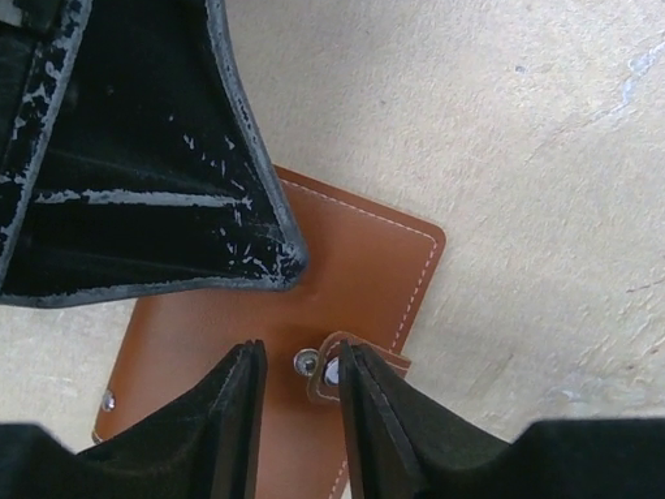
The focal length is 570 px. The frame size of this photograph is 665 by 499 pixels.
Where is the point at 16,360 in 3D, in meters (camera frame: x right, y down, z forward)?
(-0.106, 0.037, 0.184)

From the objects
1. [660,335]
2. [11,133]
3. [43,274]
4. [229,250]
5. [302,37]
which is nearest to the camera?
[11,133]

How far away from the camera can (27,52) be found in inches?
3.00

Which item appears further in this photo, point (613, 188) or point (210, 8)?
point (613, 188)

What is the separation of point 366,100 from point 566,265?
82 millimetres

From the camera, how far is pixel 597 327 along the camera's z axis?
0.186 meters

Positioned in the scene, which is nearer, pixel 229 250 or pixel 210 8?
pixel 210 8

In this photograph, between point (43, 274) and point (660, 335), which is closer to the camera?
point (43, 274)

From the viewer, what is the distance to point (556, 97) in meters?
0.172

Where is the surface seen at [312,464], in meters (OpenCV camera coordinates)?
(-0.007, 0.070, 0.185)

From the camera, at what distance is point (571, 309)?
0.185m

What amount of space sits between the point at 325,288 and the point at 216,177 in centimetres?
6.6

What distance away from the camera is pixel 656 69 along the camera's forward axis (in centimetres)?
17.1

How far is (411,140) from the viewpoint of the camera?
0.173 metres

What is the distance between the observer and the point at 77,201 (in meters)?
0.098

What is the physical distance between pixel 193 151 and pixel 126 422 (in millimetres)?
113

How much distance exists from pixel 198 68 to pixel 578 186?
12.6 centimetres

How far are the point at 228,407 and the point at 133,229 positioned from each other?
0.151 feet

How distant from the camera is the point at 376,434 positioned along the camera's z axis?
0.297ft

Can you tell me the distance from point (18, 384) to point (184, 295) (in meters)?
0.066

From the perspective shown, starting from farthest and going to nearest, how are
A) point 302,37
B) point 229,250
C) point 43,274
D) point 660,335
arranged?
point 660,335 > point 302,37 > point 229,250 > point 43,274

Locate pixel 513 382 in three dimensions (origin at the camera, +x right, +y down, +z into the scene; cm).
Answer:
(6.0, 4.4, 18.9)

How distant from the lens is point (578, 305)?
185mm
